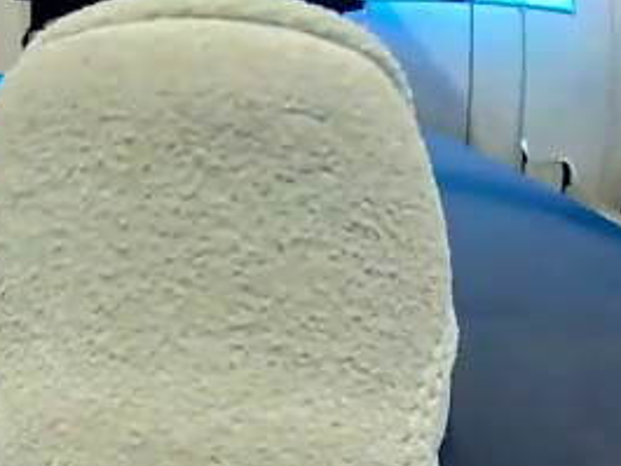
pixel <605, 289> observed depth: 29.5 centimeters
sensor-to-pixel <366, 17> distance: 210.7 centimeters
proximity winner pixel <544, 120> vs pixel <336, 453>: pixel <336, 453>
pixel <123, 197>-pixel <615, 417> closer to camera: pixel <123, 197>
measured depth of pixel <547, 382>: 19.4 centimeters
measured distance pixel <605, 289> to pixel <615, 417>: 14.9 centimeters
